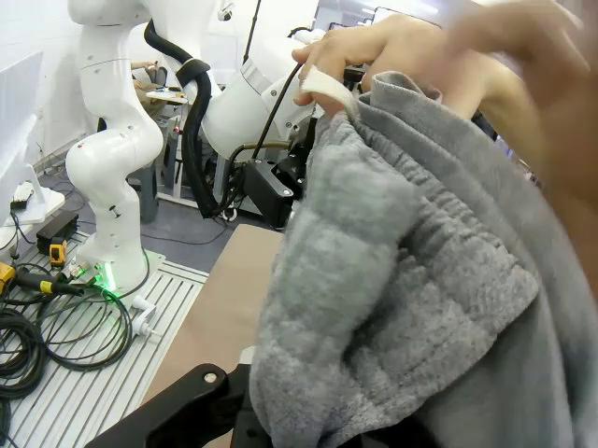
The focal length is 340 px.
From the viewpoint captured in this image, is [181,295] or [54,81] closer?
[181,295]

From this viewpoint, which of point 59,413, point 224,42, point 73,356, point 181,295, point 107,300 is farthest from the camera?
point 224,42

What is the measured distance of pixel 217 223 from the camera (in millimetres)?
2436

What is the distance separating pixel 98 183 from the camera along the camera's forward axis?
0.563 metres

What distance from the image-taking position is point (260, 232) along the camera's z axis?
0.880m

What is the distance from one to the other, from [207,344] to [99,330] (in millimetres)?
296

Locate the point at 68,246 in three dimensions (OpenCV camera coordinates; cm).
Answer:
(-64.6, 3.7, 79.6)

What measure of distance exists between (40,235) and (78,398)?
46.9 centimetres

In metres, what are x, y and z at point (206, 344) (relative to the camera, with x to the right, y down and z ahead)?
(-0.159, 0.189, 0.542)

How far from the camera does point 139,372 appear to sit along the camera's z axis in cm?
58.8

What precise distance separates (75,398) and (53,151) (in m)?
3.174

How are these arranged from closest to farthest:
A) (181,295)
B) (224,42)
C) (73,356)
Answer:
(73,356) < (181,295) < (224,42)

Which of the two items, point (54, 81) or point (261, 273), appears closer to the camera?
point (261, 273)

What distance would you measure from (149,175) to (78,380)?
5.768 feet

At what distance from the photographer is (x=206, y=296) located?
640mm

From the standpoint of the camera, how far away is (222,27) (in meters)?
2.194

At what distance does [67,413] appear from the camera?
1.496 feet

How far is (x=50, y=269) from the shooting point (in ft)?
2.351

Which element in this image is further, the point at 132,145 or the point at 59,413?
the point at 132,145

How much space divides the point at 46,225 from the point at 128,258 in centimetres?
30.9

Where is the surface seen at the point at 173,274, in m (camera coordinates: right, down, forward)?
(-0.333, 0.109, 0.851)

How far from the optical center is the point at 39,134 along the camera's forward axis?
234.3 cm

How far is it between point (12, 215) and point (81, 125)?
10.044 ft
